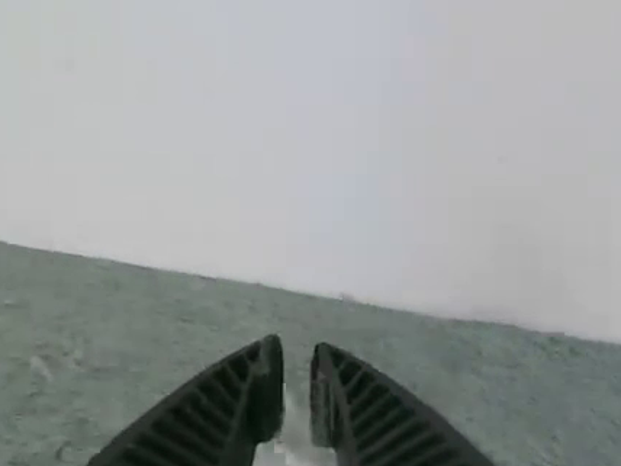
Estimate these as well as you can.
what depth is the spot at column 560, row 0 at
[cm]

Around 39.5 cm.

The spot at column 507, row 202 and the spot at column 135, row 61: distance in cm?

Around 28.0 cm.

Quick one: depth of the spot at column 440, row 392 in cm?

Around 44.1 cm.

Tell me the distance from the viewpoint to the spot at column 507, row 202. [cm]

Around 47.1 cm.

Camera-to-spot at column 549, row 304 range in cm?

Around 51.6 cm.

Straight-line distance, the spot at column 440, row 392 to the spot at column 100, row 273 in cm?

Around 27.6 cm.

